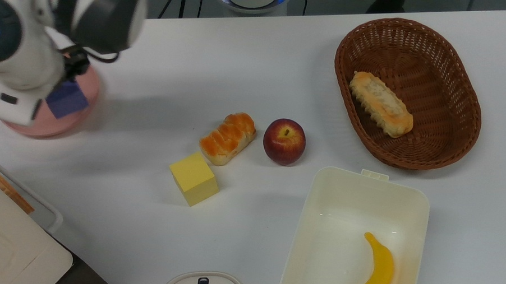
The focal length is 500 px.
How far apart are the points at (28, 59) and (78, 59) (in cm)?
24.0
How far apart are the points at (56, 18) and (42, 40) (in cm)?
3.9
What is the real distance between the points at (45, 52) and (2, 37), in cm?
6.0
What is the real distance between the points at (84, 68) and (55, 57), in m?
0.165
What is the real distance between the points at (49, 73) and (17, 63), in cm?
10.1
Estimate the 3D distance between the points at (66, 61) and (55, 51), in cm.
13.9
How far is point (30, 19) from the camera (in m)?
0.525
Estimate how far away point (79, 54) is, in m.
0.771
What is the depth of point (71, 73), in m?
0.815
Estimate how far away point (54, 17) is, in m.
0.575
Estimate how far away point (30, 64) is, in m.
0.551
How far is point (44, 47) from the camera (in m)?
0.564
